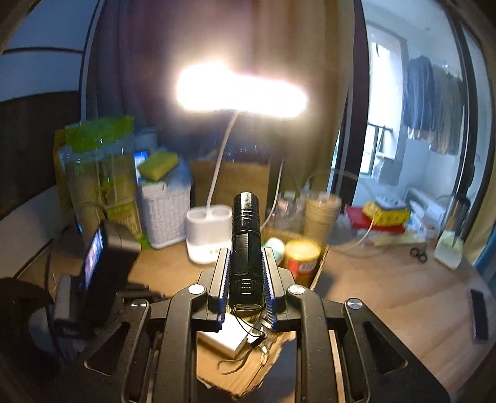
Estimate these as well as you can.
What depth would a depth sensor at the camera report for the yellow lid near <298, 249>? Use m.
0.283 meters
Would you mind estimating how wide the black flashlight near <245, 281> is? Use m.
0.018 meters
